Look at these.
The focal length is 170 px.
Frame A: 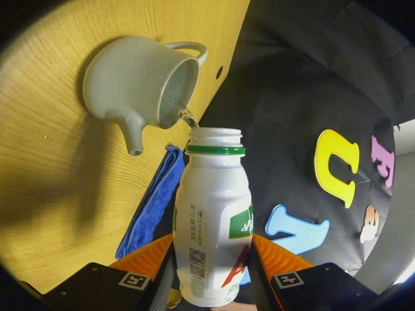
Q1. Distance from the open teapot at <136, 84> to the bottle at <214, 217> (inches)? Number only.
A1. 4.2

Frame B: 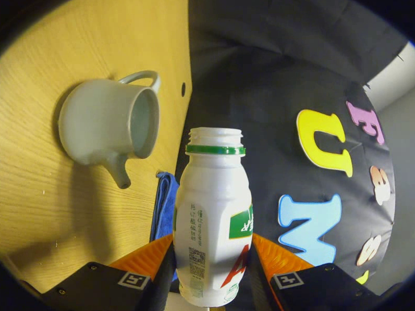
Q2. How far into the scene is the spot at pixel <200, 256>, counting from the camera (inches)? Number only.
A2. 3.5

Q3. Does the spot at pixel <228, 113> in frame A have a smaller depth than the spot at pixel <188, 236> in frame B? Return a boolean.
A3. False

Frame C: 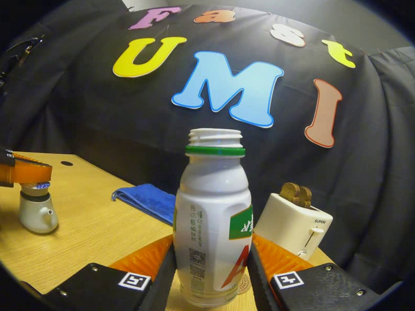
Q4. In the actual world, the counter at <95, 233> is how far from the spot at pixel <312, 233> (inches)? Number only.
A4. 17.6

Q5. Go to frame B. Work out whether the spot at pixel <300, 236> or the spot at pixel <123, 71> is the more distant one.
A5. spot at pixel <300, 236>

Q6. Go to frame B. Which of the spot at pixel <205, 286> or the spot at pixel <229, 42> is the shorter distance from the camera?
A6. spot at pixel <205, 286>

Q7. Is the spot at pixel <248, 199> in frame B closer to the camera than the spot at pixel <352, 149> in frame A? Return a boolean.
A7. True

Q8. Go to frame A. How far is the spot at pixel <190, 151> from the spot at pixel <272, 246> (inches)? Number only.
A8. 3.9

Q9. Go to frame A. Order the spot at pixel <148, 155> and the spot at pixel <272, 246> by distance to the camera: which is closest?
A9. spot at pixel <272, 246>

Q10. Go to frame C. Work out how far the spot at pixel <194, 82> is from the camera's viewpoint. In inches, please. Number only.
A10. 20.9

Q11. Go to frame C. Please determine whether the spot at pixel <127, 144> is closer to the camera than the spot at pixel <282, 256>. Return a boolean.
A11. False

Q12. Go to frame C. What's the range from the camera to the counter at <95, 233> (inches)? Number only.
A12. 9.2

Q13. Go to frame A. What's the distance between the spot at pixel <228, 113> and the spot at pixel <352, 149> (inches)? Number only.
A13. 23.4

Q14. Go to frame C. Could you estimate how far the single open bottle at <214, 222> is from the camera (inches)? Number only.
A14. 3.3

